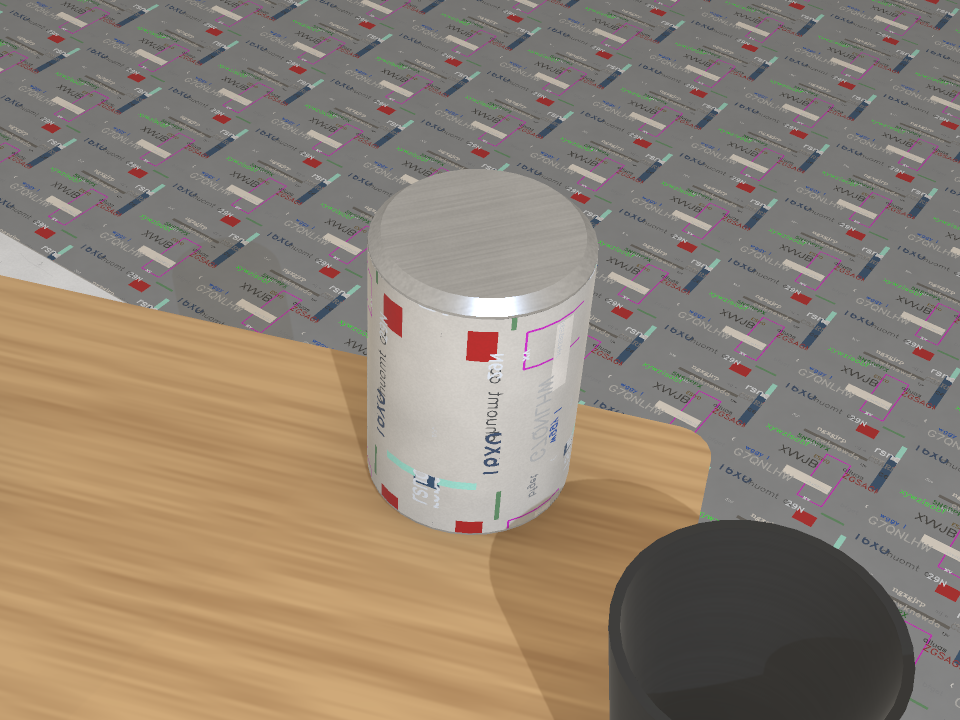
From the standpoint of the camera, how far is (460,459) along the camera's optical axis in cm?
49.1

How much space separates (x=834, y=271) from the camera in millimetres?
2097

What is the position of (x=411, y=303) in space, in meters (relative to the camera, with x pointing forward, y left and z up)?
(0.454, 0.021, 0.017)

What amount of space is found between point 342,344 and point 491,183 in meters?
1.455

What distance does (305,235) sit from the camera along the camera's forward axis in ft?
6.866

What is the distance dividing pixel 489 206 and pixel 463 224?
0.013 metres

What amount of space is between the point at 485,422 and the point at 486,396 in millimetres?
12

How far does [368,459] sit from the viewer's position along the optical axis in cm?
53.4

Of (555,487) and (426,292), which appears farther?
(555,487)

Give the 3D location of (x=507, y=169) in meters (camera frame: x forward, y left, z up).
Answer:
(2.233, -0.041, 0.287)

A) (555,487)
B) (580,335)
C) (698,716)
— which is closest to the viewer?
(698,716)

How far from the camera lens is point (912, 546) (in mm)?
1733

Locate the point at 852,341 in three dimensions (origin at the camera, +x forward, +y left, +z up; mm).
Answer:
(1990, -500, 25)

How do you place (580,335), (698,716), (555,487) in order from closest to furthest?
(698,716), (580,335), (555,487)

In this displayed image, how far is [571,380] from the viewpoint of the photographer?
0.490 metres

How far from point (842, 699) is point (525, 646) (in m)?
0.117

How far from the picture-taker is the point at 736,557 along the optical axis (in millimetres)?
411

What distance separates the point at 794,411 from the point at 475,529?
1429mm

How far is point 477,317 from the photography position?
1.470ft

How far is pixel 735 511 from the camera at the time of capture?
1758mm

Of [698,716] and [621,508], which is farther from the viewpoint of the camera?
[621,508]

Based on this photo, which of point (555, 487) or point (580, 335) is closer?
point (580, 335)

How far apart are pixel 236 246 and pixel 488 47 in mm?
656
